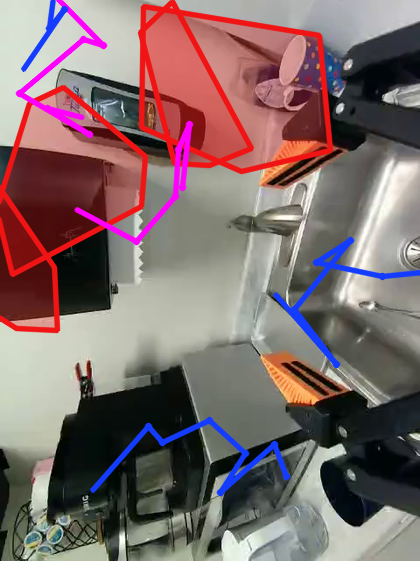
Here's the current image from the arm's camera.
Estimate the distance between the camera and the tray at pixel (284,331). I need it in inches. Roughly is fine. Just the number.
28
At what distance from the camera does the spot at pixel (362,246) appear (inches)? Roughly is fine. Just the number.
26
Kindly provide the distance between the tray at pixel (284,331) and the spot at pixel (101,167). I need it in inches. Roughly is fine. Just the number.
26
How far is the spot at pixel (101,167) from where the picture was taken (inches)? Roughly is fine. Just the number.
14
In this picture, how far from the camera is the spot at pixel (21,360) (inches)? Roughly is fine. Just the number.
25
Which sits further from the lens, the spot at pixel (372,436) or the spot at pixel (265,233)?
spot at pixel (265,233)
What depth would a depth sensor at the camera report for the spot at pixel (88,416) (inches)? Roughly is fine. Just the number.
21
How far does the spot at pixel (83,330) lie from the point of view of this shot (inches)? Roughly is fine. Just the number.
26
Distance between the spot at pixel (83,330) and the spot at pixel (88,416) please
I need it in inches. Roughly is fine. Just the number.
10
